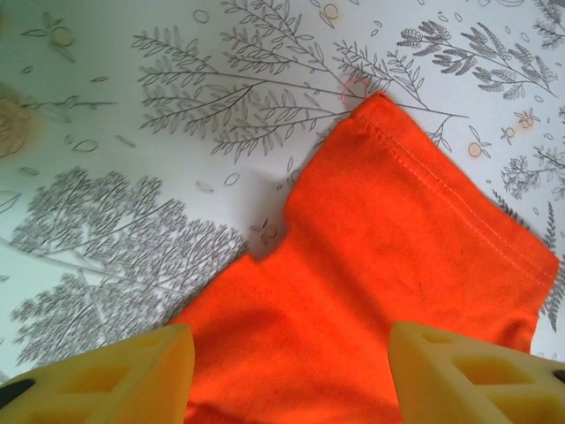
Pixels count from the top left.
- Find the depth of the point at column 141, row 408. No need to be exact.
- Approximately 6 cm
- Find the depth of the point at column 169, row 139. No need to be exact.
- Approximately 15 cm
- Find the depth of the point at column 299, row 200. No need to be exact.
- Approximately 16 cm
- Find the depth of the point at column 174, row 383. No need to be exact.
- Approximately 8 cm
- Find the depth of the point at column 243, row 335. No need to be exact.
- Approximately 15 cm
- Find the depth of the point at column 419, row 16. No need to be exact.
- Approximately 18 cm
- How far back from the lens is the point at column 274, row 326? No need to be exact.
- Approximately 15 cm
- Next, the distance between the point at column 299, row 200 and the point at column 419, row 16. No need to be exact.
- Approximately 12 cm
